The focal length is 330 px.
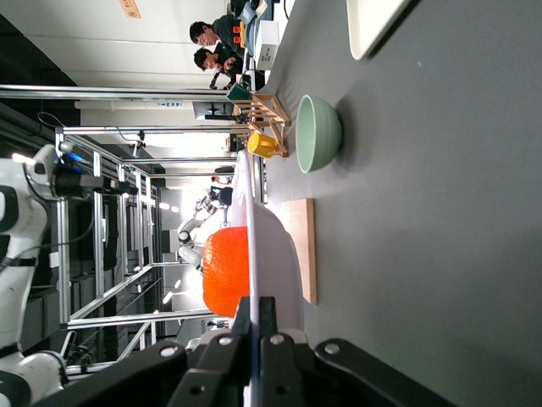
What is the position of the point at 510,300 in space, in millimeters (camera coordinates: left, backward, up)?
(-170, -234, -69)

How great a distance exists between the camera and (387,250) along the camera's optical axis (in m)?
0.413

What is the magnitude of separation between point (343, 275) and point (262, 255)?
422 mm

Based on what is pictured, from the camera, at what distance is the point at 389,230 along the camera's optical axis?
404 millimetres

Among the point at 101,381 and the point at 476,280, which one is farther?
the point at 476,280

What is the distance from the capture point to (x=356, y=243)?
0.511 metres

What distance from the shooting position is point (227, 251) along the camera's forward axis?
0.208 meters

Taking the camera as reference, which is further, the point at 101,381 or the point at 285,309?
the point at 285,309

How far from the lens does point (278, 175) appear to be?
47.01 inches

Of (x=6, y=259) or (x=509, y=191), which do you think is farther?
(x=6, y=259)

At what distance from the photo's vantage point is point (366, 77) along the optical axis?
1.491ft

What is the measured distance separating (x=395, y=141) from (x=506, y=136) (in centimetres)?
15.6

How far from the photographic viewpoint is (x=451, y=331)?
0.296 metres

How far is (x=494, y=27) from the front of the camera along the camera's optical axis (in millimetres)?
241

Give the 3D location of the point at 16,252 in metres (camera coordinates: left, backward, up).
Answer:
(0.633, -0.799, -0.117)

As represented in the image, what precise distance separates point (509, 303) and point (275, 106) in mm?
988

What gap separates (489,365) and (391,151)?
23.8 cm

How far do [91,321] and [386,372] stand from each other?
2218 millimetres

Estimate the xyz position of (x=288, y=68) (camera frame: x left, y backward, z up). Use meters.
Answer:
(-0.043, -0.951, 0.397)

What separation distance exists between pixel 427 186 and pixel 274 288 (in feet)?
0.752

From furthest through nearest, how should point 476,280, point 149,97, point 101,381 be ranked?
point 149,97
point 476,280
point 101,381

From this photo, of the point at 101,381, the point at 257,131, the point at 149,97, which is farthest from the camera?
the point at 149,97

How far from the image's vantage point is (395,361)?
0.401m
